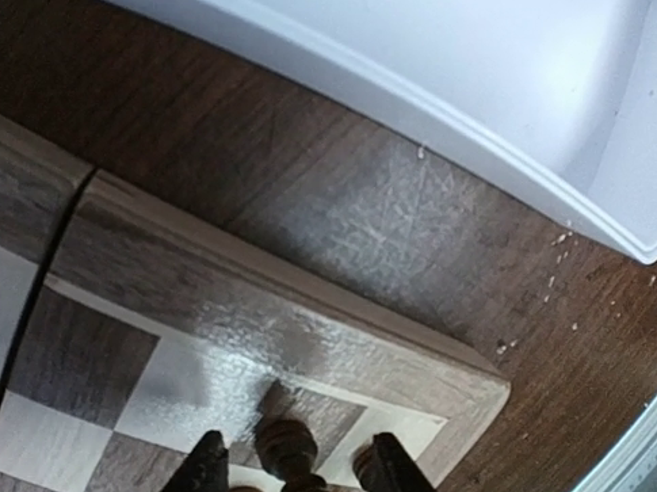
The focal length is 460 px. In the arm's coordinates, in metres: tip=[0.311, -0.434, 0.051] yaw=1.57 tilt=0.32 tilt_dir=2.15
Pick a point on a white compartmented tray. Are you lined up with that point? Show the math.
White compartmented tray: at (522, 23)
Going straight down, the gripper lands at: (282, 409)
Offset right in the image ≈ 0.081 m
Offset up in the image ≈ 0.102 m
Image right, in the arm's axes = (cos(yaw), sin(yaw)) = (cos(1.57), sin(1.57)) = (0.001, 1.000)
Image up, in the arm's axes = (-sin(yaw), cos(yaw)) = (-1.000, 0.001)
Move = offset right × image right + offset up × image up = 0.081 × (0.001, 1.000) + 0.102 × (-1.000, 0.001) = (-0.102, 0.081) m
Goal = tip + move = (0.311, -0.434) + (-0.102, 0.081) = (0.209, -0.353) m
Length of the move = √((-0.102)² + 0.081²) = 0.130 m
Lined up (within 0.02 m)? 0.130 ≥ 0.02, so no
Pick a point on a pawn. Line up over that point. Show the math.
Pawn: at (287, 450)
Going straight down, the gripper lands at: (282, 409)
Offset right in the image ≈ 0.000 m
Offset up in the image ≈ -0.008 m
Image right, in the arm's axes = (cos(yaw), sin(yaw)) = (cos(1.57), sin(1.57)) = (0.001, 1.000)
Image up, in the arm's axes = (-sin(yaw), cos(yaw)) = (-1.000, 0.001)
Move = offset right × image right + offset up × image up = 0.000 × (0.001, 1.000) + (-0.008) × (-1.000, 0.001) = (0.008, 0.000) m
Goal = tip + move = (0.311, -0.434) + (0.008, 0.000) = (0.319, -0.434) m
Length of the move = √(0.008² + 0.000²) = 0.008 m
Lined up before the move (within 0.02 m)? 0.008 < 0.02, so yes
